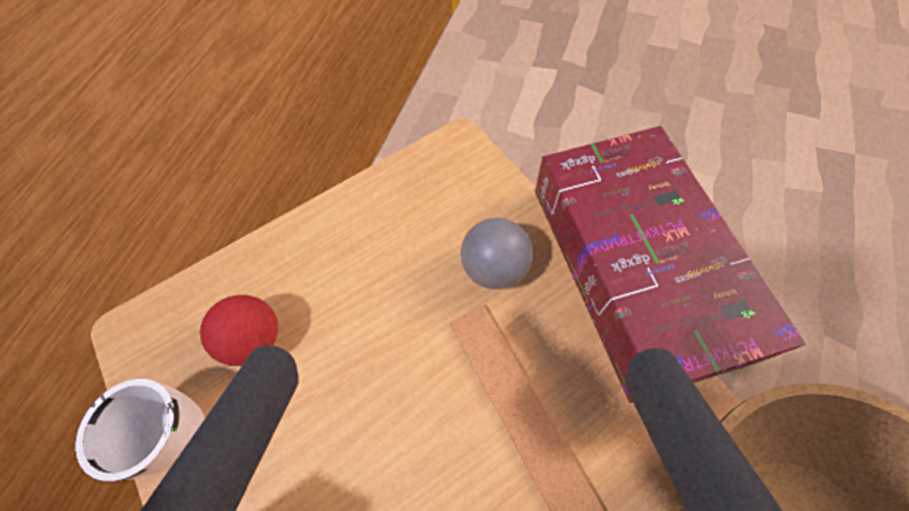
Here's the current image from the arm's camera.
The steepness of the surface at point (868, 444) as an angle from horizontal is 51°.
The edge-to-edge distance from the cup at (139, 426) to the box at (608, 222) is 22.3 centimetres.
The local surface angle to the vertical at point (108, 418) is 4°.
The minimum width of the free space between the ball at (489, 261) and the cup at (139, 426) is 16.2 centimetres.
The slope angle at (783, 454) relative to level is 35°.
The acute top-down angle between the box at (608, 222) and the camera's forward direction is 11°.
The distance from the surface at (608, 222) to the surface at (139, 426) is 28.2 centimetres.
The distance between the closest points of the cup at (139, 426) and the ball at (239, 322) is 2.2 centimetres.
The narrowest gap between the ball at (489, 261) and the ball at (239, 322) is 11.1 centimetres.
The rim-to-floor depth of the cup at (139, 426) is 3.3 centimetres.
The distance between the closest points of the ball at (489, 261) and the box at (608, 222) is 2.3 centimetres.
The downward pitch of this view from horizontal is 64°.
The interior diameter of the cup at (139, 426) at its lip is 3.9 centimetres.
